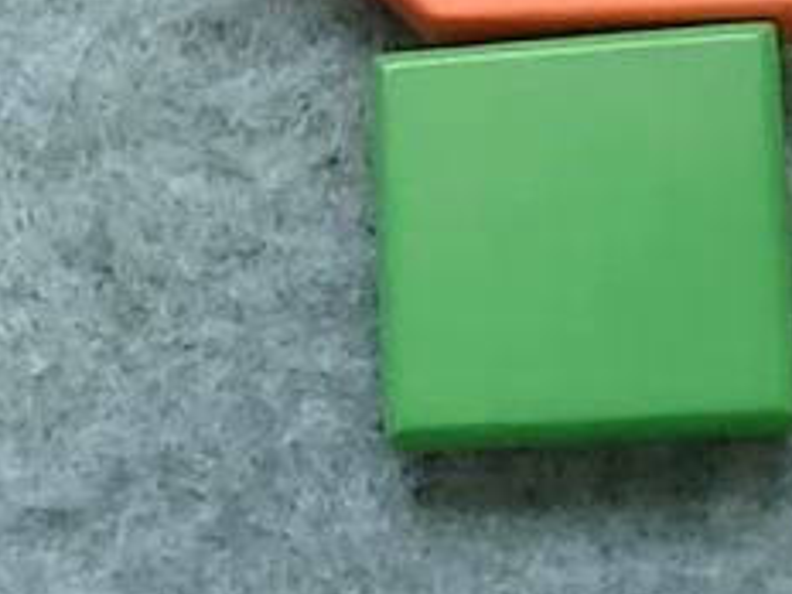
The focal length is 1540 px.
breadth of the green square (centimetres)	3
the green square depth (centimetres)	13
